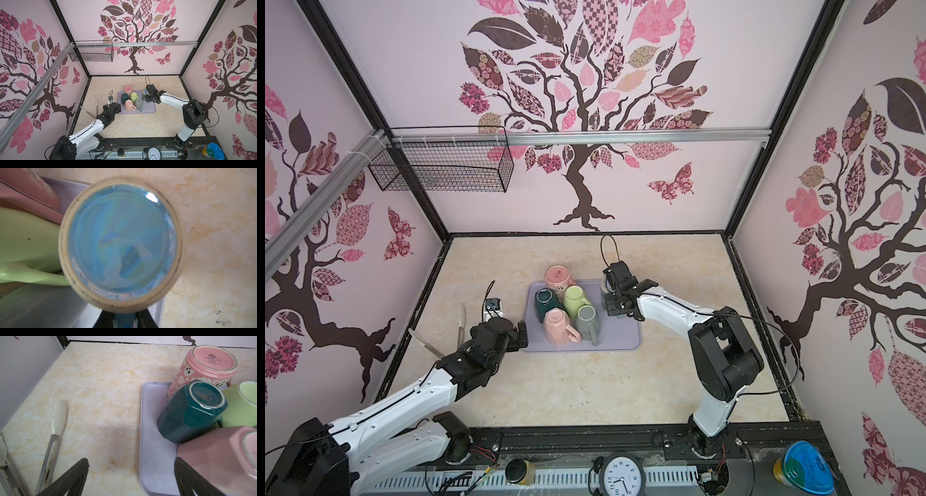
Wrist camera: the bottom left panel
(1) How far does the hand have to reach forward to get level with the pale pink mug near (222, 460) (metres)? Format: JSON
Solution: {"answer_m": 0.006}
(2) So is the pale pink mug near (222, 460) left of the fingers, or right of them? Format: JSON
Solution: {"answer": "right"}
